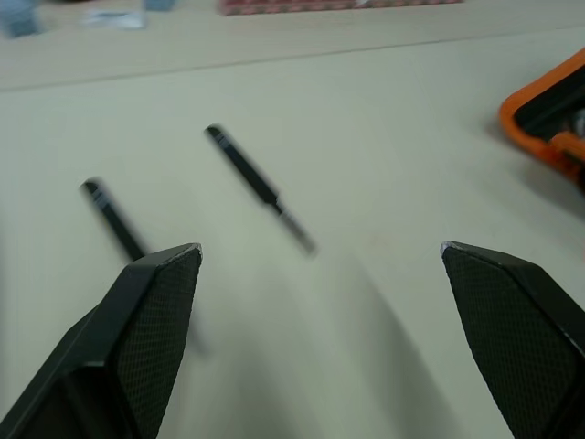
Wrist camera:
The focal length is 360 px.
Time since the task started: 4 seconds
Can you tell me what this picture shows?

Two slim dark tools lie on a pale tabletop between two black gripper fingers, with part of an orange and black object at the right edge.

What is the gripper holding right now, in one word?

Nothing

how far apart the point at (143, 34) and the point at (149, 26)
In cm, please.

It's about 2 cm.

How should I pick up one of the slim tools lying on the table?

Grip it gently around its thicker black handle, keeping clear of the thin tip.

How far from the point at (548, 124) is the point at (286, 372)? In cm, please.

I get 21 cm.

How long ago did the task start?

The task started 4 seconds ago.

